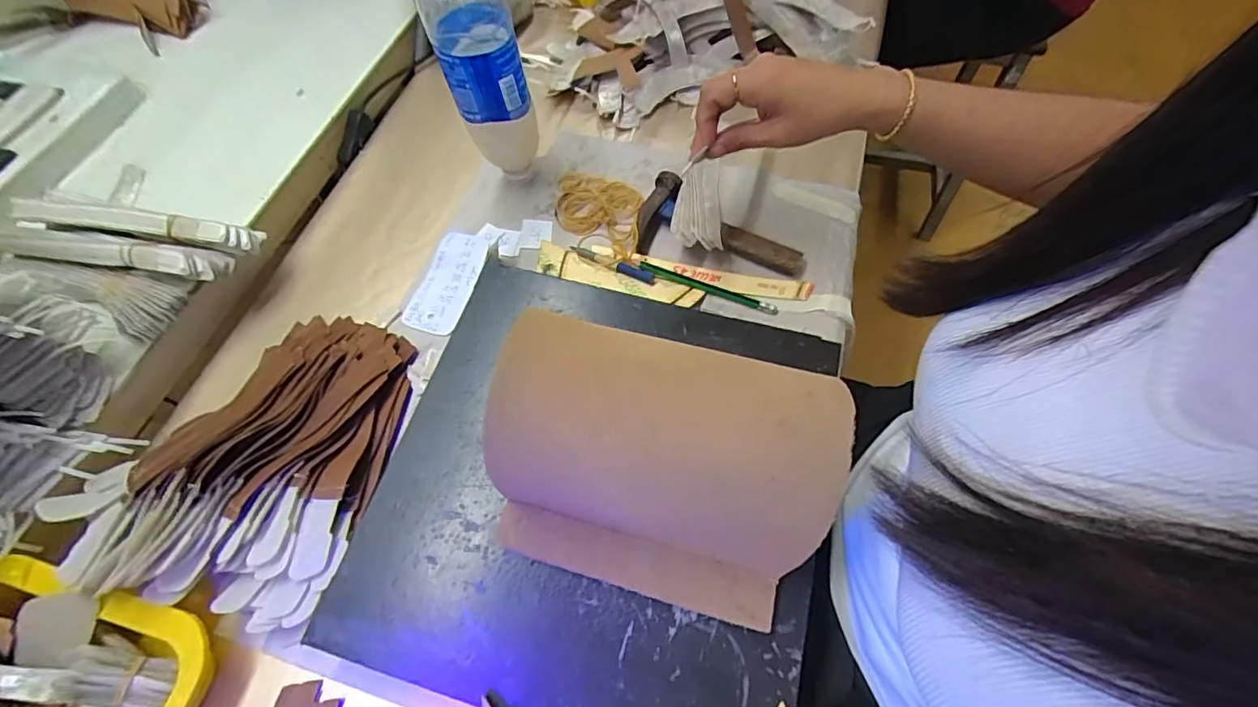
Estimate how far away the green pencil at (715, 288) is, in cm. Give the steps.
Opposite edges: (637, 263), (778, 313)
Actual size across the line of sight ~ 13.8 cm
Size in the image = sqrt((778 - 637)**2 + (313 - 263)**2) = 150 px
Focal length ~ 530 px
Distance = focal length * actual size / size in the image = 530 * 13.8 / 150 = 48.8 cm
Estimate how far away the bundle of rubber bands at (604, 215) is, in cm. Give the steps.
Opposite edges: (553, 206), (638, 221)
Actual size across the line of sight ~ 8.5 cm
Size in the image = sqrt((638 - 553)**2 + (221 - 206)**2) = 86 px
Distance = focal length * actual size / size in the image = 530 * 8.5 / 86 = 52.4 cm
